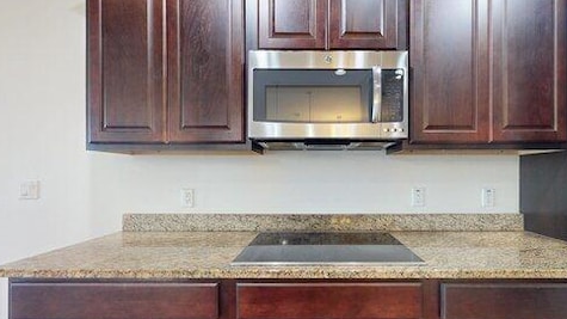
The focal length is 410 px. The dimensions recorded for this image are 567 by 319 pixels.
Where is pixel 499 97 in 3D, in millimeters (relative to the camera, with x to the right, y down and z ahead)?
(929, -267, 1703)

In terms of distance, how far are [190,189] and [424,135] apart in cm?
123

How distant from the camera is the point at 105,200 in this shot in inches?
90.4

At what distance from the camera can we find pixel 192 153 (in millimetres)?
2157

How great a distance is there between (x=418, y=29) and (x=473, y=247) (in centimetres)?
95

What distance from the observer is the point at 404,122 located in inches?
66.8

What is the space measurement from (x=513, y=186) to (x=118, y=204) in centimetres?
212

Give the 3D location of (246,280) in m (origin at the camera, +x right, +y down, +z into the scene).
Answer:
(-0.12, 0.41, 1.38)

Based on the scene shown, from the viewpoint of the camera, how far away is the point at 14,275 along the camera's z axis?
4.58ft

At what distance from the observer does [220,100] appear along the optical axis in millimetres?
1809

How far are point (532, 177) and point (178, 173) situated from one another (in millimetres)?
1820

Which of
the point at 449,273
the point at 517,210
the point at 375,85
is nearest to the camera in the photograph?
the point at 449,273

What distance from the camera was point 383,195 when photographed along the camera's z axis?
84.2 inches

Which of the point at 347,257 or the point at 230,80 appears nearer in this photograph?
the point at 347,257

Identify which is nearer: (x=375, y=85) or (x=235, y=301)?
(x=235, y=301)

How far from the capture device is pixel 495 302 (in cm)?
130

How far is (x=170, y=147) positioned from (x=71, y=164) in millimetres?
835

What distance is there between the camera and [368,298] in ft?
4.41

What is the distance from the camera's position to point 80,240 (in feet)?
7.69

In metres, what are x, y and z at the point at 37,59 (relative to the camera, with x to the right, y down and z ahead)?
(-1.35, -0.55, 2.39)

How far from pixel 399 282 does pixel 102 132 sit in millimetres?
1389

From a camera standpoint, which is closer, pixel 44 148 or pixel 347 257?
pixel 347 257

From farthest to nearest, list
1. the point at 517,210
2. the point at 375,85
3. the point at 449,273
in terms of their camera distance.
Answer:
the point at 517,210 → the point at 375,85 → the point at 449,273
